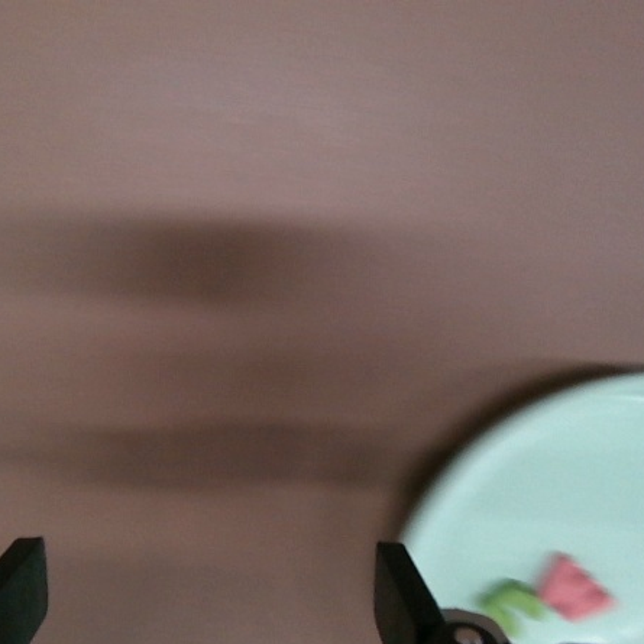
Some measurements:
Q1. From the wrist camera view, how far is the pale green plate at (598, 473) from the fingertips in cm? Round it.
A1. 19

